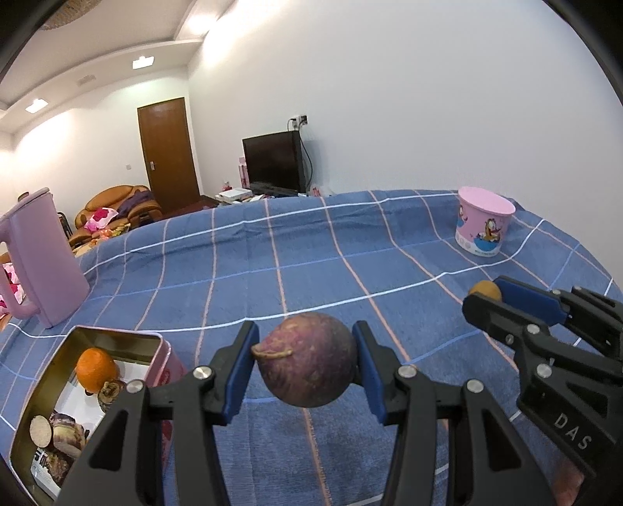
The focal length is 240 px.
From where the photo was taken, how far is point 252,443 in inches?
4.85

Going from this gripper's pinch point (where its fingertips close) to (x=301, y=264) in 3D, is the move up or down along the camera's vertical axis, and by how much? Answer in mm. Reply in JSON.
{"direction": "up", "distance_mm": 37}

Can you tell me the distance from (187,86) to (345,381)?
4832mm

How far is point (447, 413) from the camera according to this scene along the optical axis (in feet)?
0.197

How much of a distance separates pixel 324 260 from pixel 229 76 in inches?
107.51

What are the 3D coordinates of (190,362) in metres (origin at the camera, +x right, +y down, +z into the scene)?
(-0.103, 0.087, 0.185)

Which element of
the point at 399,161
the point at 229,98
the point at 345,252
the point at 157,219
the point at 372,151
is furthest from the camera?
the point at 157,219

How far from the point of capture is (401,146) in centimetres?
100.9

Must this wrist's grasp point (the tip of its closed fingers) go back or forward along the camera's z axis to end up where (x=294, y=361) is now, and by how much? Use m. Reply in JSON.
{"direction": "back", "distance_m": 0.042}

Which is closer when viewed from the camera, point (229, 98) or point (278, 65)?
point (278, 65)

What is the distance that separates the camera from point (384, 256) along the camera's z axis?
31.5 cm

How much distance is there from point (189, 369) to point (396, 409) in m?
0.181

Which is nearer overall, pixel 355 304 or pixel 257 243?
pixel 355 304

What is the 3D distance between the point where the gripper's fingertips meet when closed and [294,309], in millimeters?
111

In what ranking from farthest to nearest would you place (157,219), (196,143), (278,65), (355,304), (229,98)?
(196,143), (157,219), (229,98), (278,65), (355,304)

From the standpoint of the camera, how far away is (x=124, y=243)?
33.7 centimetres

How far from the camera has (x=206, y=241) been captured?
13.28 inches

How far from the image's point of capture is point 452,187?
888 mm

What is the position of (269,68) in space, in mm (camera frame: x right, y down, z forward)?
(-287, -1620, 1433)

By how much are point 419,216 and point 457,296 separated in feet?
0.598

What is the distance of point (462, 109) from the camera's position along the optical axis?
668mm

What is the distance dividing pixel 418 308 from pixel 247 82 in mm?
2435

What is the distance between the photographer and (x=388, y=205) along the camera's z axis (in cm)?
36.1

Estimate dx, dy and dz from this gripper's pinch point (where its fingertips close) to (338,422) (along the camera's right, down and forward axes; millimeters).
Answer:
(23, 71, 4)

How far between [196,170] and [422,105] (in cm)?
403.6

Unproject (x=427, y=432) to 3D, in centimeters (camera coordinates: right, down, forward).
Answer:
(3.4, 4.6, 4.7)

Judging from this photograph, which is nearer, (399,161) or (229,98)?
(399,161)
